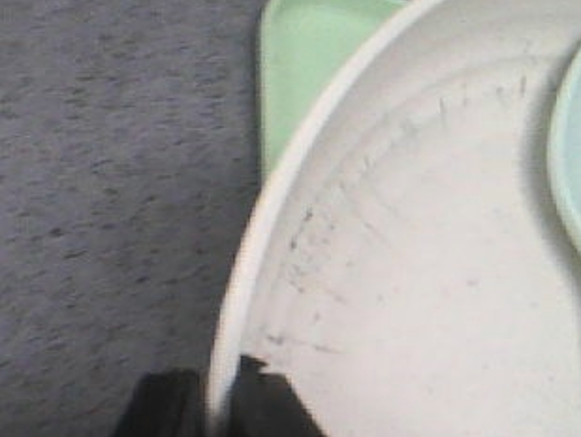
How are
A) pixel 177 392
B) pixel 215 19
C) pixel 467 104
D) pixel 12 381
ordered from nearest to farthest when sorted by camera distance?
pixel 177 392 < pixel 467 104 < pixel 12 381 < pixel 215 19

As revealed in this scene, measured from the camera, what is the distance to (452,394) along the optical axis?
0.560 ft

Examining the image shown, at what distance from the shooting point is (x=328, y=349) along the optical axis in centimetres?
15.6

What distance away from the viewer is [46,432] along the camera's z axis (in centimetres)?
25.7

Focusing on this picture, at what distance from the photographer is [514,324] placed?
0.599 ft

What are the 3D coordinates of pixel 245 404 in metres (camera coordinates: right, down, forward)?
(-0.005, 0.022, 0.112)

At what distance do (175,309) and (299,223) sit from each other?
0.486 ft

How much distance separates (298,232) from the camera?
6.12 inches

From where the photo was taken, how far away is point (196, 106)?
339 millimetres

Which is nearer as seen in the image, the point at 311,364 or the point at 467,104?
the point at 311,364

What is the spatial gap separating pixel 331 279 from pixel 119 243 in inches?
5.97

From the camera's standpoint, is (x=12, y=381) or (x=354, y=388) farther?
(x=12, y=381)

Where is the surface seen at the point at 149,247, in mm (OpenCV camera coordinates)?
(-47, 10, 302)

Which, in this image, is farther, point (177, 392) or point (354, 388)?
point (354, 388)

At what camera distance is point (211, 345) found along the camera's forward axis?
11.62 inches

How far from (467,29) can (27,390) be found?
0.16m

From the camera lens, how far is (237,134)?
342mm

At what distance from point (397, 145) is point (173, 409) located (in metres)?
0.08

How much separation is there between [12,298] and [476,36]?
16.2 centimetres

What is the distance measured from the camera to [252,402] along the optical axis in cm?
11.2

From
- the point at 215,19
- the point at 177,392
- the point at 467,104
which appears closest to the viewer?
the point at 177,392

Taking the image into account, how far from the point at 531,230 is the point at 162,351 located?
0.14 meters

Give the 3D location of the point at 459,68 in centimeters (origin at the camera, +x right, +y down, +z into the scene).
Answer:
(3.2, -2.8, 17.9)
